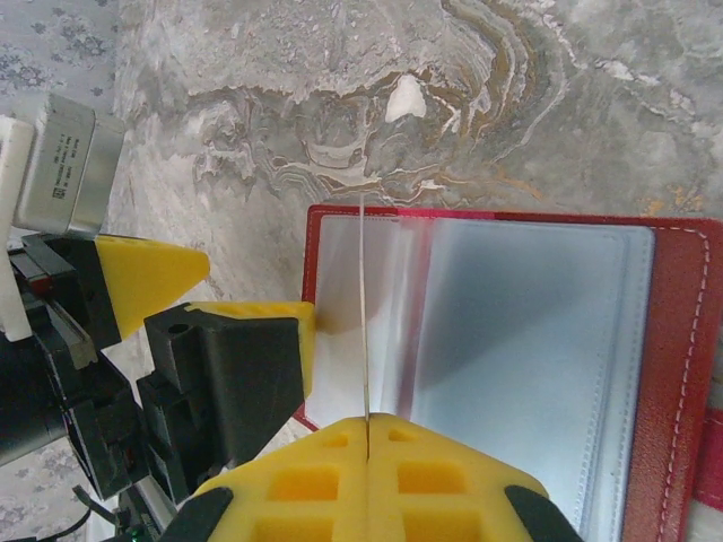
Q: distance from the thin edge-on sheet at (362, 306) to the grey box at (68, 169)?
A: 0.112 m
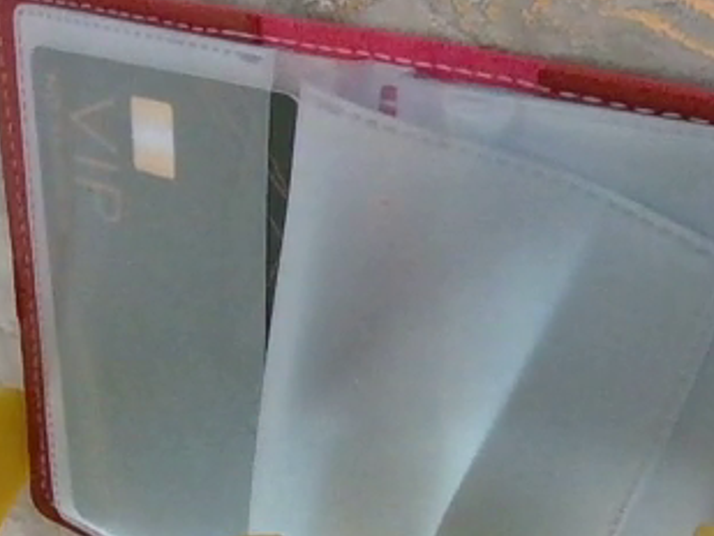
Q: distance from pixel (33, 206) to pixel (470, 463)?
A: 0.097 m
